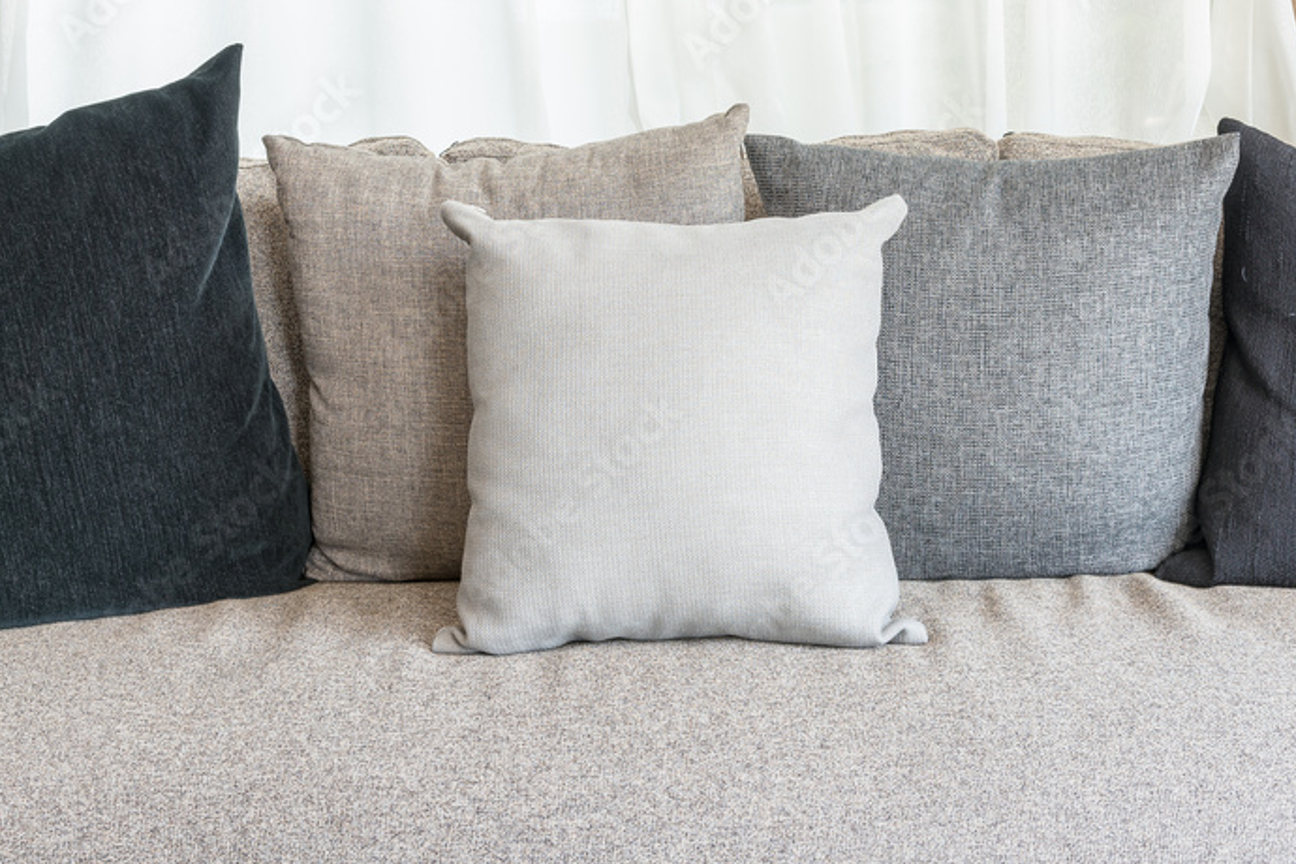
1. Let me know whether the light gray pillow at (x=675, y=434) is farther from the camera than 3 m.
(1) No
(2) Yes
1
